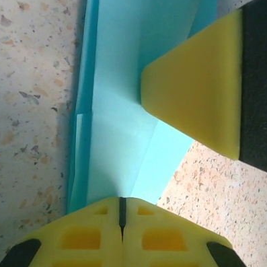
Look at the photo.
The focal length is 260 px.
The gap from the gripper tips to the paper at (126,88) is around 1.8 inches.
